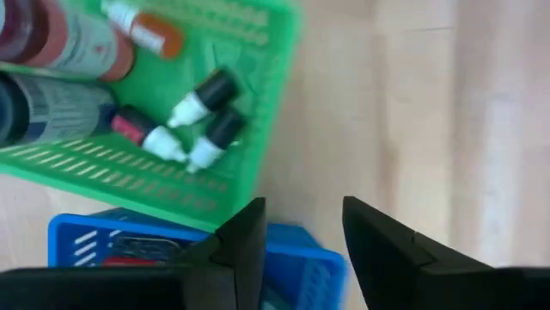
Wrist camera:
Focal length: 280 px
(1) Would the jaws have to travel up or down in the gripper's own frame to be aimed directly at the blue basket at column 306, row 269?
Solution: down
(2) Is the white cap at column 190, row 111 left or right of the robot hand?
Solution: left
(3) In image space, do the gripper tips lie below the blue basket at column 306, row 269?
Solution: no
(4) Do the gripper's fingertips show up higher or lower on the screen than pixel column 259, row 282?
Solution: higher
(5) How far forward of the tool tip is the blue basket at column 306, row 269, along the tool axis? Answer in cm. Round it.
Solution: approx. 5 cm
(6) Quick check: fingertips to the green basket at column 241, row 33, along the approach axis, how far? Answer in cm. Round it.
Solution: approx. 9 cm
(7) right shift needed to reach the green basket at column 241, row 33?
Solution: no
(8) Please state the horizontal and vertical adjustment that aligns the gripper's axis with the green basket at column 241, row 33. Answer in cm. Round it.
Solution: 3 cm to the left, 7 cm up
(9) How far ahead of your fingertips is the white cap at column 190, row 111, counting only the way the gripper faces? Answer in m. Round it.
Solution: approx. 0.07 m
